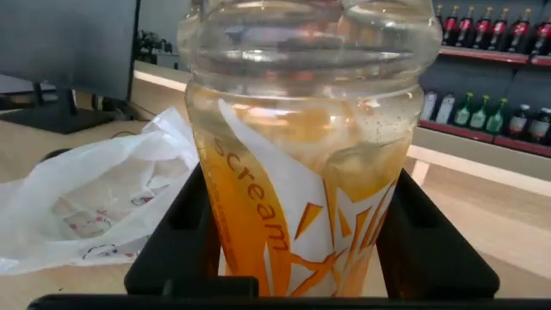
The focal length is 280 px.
### Would you say the spot at (92, 67) lies more than 50 inches from where the camera is? Return a boolean.
False

### Give the depth of the spot at (23, 129) relative to the camera.
28.0 inches

### Let me know the depth of the spot at (467, 84).
69.5 inches

### Please identify which of the spot at (182, 169) and the spot at (34, 35) is nearest the camera.
The spot at (182, 169)

### So how far away from us is the spot at (113, 76) in this picture?
25.8 inches

### Please tell me the depth of the spot at (534, 281) as seen from the camera.
14.9 inches

